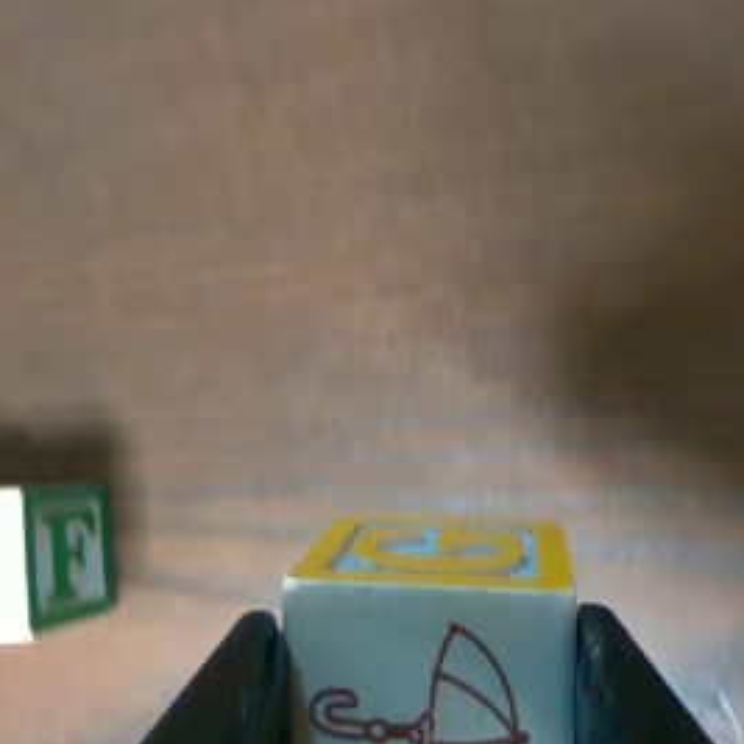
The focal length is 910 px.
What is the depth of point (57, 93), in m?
0.228
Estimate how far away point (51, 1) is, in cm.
23.2
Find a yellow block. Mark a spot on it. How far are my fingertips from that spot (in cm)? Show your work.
Where the fingertips would meet: at (410, 689), depth ≈ 9.5 cm
Yellow block: at (424, 553), depth ≈ 9.8 cm
Forward = object depth - fingertip depth = 9.8 - 9.5 = 0.3 cm
Right of the fingertips ≈ 0.2 cm
Down from the fingertips ≈ -1.4 cm
Total distance = √(forward² + right² + down²) = √(0.3² + 0.2² + (-1.4)²) = 1.4 cm
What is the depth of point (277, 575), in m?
0.199
